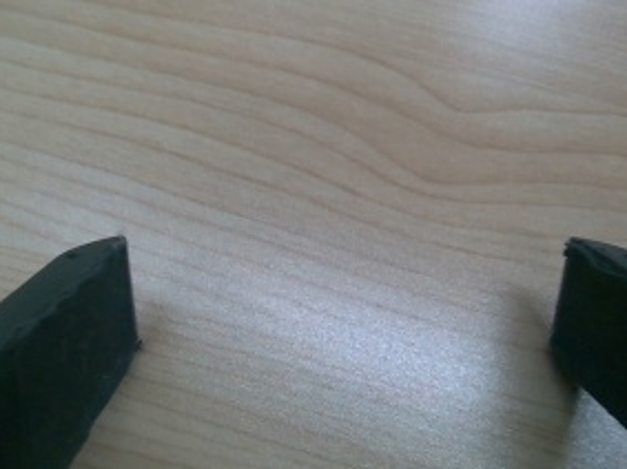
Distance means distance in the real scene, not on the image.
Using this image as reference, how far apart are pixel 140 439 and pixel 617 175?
0.401 feet

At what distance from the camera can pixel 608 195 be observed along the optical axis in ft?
0.380

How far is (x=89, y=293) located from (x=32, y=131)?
7.3 centimetres

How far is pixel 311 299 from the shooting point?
0.103 meters

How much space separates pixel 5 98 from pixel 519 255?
0.137 m

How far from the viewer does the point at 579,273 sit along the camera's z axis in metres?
0.079

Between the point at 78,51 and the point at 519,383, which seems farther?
the point at 78,51

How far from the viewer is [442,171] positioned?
0.388 ft

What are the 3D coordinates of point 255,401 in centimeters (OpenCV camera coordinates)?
(-1.1, 3.2, 9.3)

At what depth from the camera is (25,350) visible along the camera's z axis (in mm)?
58

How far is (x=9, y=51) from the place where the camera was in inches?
5.33

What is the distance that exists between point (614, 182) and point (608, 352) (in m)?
0.060

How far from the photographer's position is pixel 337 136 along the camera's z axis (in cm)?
12.3

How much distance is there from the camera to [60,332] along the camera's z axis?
0.065 m

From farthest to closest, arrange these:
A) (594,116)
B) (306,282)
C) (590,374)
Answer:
(594,116) → (306,282) → (590,374)

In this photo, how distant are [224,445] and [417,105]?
0.094 metres

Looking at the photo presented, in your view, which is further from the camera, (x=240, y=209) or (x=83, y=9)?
(x=83, y=9)

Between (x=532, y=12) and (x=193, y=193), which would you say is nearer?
(x=193, y=193)

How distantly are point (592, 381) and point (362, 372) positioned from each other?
1.55 inches

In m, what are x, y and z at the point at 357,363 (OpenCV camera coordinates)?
(0.009, 0.026, 0.097)

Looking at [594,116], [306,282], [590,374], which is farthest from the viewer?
[594,116]

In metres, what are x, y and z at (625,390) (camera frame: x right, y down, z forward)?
(0.046, 0.023, 0.072)

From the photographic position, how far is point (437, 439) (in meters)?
0.090
